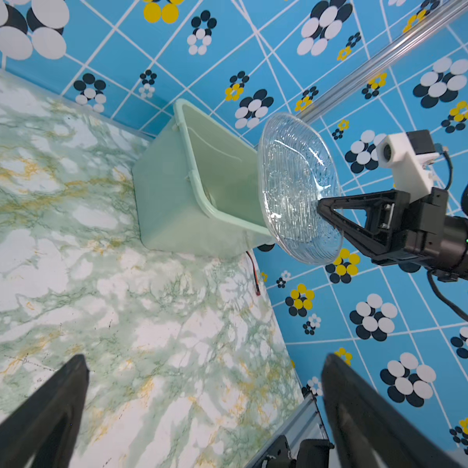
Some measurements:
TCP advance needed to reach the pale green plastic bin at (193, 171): 0.363 m.
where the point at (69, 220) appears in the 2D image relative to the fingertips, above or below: Above.
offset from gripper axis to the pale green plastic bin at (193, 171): Left 0.009 m and down 0.041 m.
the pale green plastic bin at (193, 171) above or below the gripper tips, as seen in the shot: Above.
